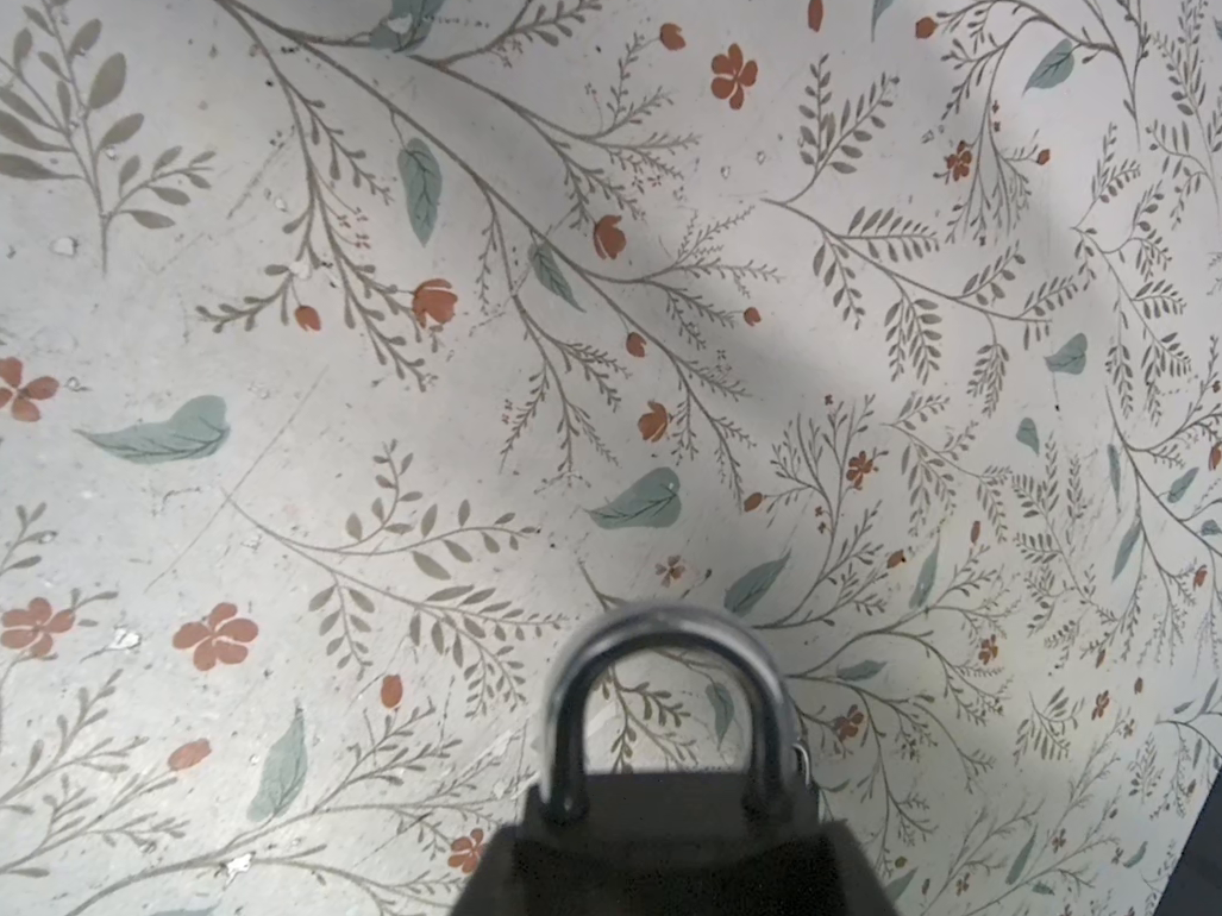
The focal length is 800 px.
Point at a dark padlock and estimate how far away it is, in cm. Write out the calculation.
Position in the image: (668, 866)
Edge pixels: (522, 818), (820, 844)
Size in the image = √((820 - 522)² + (844 - 818)²) = 299 px
Physical size ≈ 3.4 cm
Distance from the camera = focal length · physical size / size in the image = 800 · 3.4 / 299 = 9.1 cm
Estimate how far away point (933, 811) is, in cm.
38.5
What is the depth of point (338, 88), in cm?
18.5
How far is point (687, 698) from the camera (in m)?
0.28
